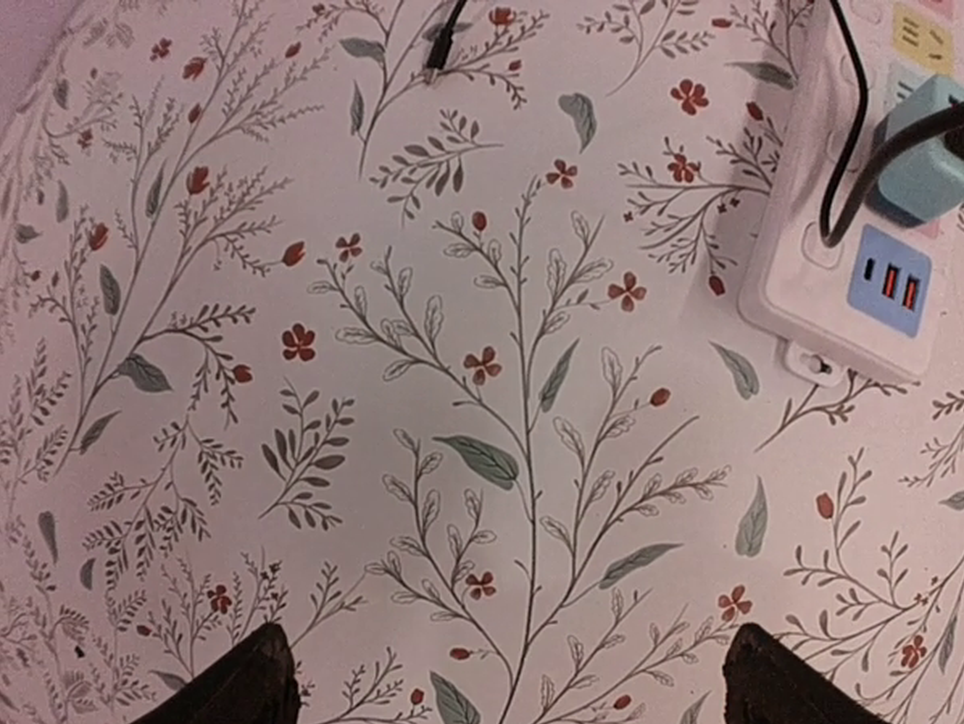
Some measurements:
To move the teal plug at (926, 181) closer to the middle of the picture, which way would it have to go, left or right?
left
After a vertical cut through the gripper's center, which piece, left or right, should I keep to hold on to the teal plug at (926, 181)?
right
If you stood in front of the camera looking at it, would the white power strip at (805, 286) be on your left?
yes
